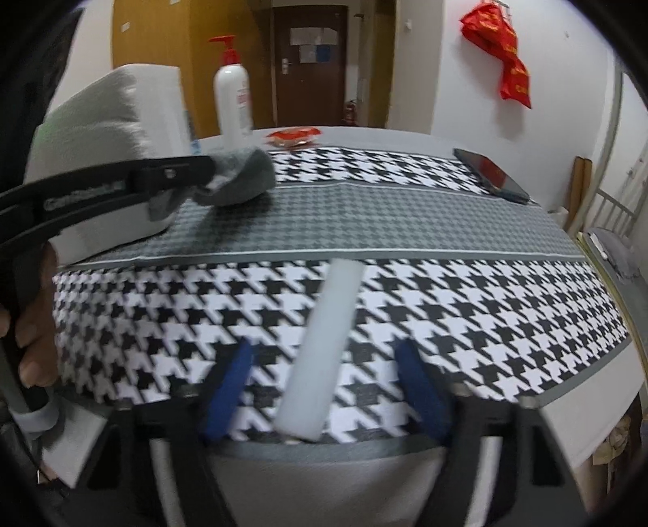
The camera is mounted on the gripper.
When you look at this photo, can you tell me which of the two, the point at <400, 309> or the point at <471, 136>, is positioned farther away from the camera that took it? Reply in plain English.
Answer:
For the point at <400, 309> versus the point at <471, 136>, the deeper object is the point at <471, 136>.
What is the distance between the camera and the point at <199, 101>? Reply in plain English.
Answer:
From the lens, the point at <199, 101> is about 102.0 centimeters away.
How far away does the point at <444, 282> sit from the point where this was shot? Reply in plain English.
Answer:
The range from the camera to the point at <444, 282> is 15.9 centimeters.
What's the depth of the point at <347, 412> in this frame? Reply in plain English.
Answer:
In camera coordinates, the point at <347, 412> has a depth of 10.3 centimeters.
Depth-wise, which is further back, the point at <429, 151> or the point at <289, 289>? Reply in plain English.
Answer:
Comparing the point at <429, 151> with the point at <289, 289>, the object at greater depth is the point at <429, 151>.
Not the pixel distance, the real one: how far is the point at <347, 412> from the point at <289, 289>? Reply in plain English.
Answer:
Going straight from the point at <347, 412> to the point at <289, 289> covers 8.2 centimeters.
